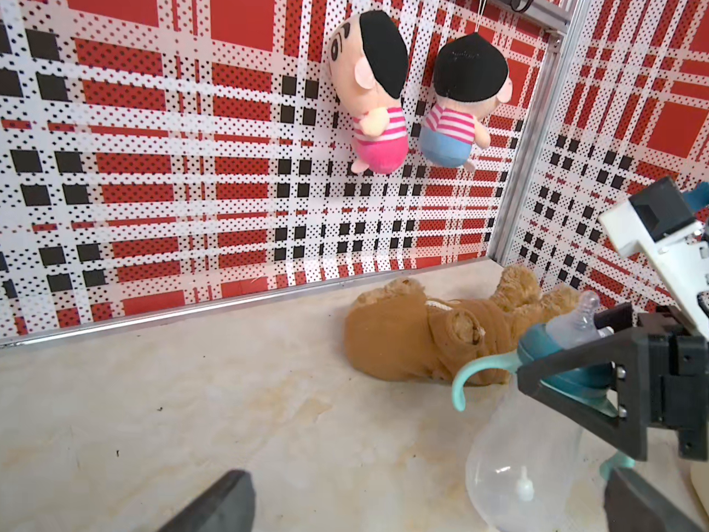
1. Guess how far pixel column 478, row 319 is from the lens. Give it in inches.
16.3 in
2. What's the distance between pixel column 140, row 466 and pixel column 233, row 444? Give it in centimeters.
7.0 cm
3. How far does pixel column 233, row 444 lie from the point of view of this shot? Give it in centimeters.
37.0 cm
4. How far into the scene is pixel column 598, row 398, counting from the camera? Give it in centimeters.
20.5 cm
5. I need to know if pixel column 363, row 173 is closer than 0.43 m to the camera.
Nope
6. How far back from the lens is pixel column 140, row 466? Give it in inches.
13.8 in
